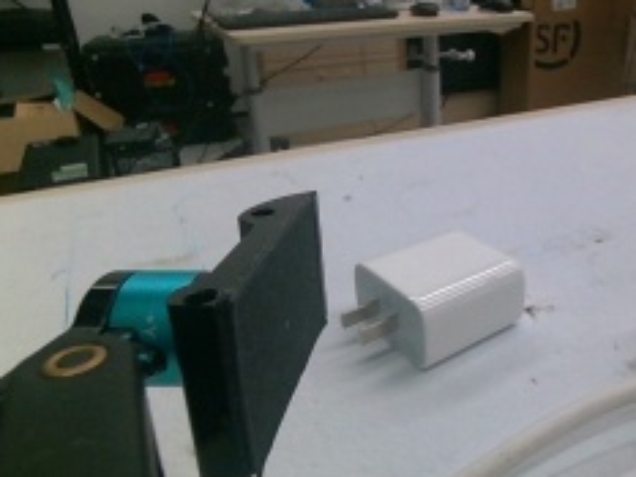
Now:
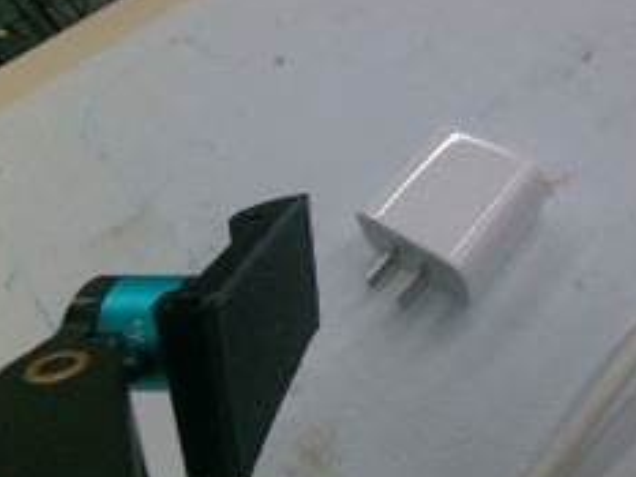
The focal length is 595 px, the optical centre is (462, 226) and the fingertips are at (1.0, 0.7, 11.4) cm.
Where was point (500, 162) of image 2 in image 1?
[489, 253]
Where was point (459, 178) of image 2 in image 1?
[449, 255]
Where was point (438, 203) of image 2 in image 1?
[425, 265]
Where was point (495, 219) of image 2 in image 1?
[469, 288]
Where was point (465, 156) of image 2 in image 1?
[460, 244]
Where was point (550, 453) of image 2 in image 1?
out of view
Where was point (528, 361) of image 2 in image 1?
[461, 424]
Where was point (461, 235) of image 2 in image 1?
[436, 288]
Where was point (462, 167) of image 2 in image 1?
[455, 249]
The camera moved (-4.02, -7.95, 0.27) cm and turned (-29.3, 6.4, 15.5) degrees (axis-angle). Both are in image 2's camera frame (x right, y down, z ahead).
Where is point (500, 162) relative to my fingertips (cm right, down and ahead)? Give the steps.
Same point in image 1: (489, 253)
Lens distortion: small
With the camera's turn undone = (489, 253) rotated by (29.3, -6.4, -15.5) degrees = (383, -69)
Disparity in y = -69 - 162 = -231 px
Pixels from centre = -69 - 226 = -295 px
Depth = (focal length * move down - pixels from centre * move ahead) / disparity = (595 * (-7.95) - (-295) * 0.27) / (-231) = (-4730.25 - (-79.65)) / (-231) = -4650.6 / (-231) = 20.1 cm
Right of the camera = (x - centre x) * depth / focal length = (500 - 462) * 20.1 / 595 = 1.3 cm
Down from the camera = (y - centre y) * depth / focal length = (162 - 226) * 20.1 / 595 = -2.2 cm
From the fingertips = (right, down, depth) - fingertips = (1.3, -2.2, 20.1) - (1.0, 0.7, 11.4) = (0.3, -2.9, 8.7) cm
Would the fingertips close on that exact spot? no
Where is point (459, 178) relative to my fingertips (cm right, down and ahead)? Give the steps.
Same point in image 1: (449, 255)
Lens distortion: small
With the camera's turn undone = (449, 255) rotated by (29.3, -6.4, -15.5) degrees = (340, -55)
Disparity in y = -55 - 178 = -233 px
Pixels from centre = -55 - 226 = -281 px
Depth = (focal length * move down - pixels from centre * move ahead) / disparity = (595 * (-7.95) - (-281) * 0.27) / (-233) = (-4730.25 - (-75.87)) / (-233) = -4654.38 / (-233) = 20.0 cm
Right of the camera = (x - centre x) * depth / focal length = (459 - 462) * 20.0 / 595 = -0.1 cm
Down from the camera = (y - centre y) * depth / focal length = (178 - 226) * 20.0 / 595 = -1.6 cm
From the fingertips = (right, down, depth) - fingertips = (-0.1, -1.6, 20.0) - (1.0, 0.7, 11.4) = (-1.1, -2.3, 8.6) cm
Would the fingertips close on that exact spot? no
